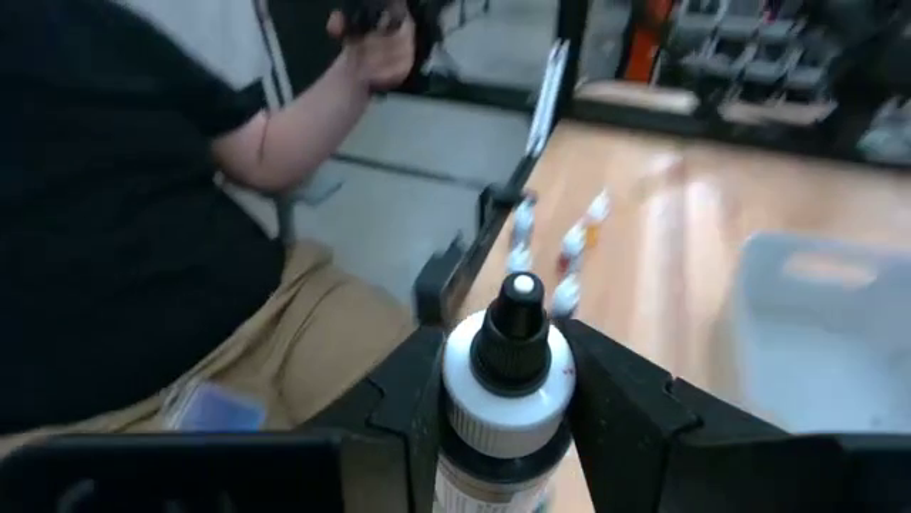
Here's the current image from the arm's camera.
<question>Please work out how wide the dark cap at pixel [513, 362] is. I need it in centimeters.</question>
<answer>1.3 centimeters wide.</answer>
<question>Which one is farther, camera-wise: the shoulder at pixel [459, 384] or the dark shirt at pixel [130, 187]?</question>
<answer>The dark shirt is more distant.</answer>
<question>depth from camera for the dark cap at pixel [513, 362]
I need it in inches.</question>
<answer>Close to 3.3 inches.</answer>
